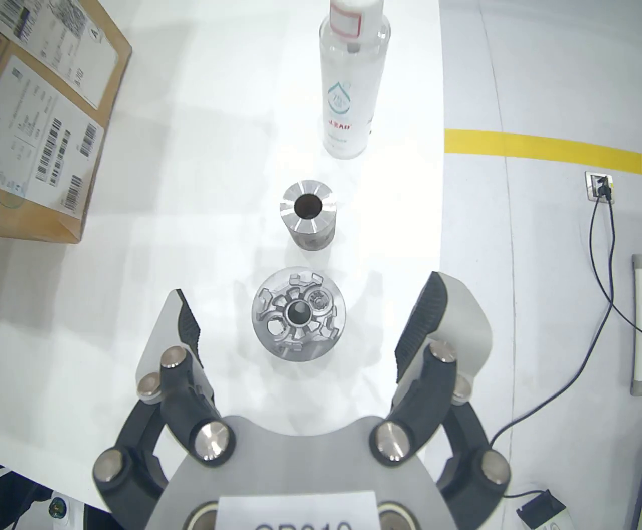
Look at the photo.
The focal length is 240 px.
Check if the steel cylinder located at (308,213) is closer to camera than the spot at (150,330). Yes.
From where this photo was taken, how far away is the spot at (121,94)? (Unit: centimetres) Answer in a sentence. The spot at (121,94) sits 25.4 cm from the camera.
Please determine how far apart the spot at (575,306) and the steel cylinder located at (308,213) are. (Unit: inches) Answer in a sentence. The estimated distance from the steel cylinder located at (308,213) to the spot at (575,306) is 42.1 in.
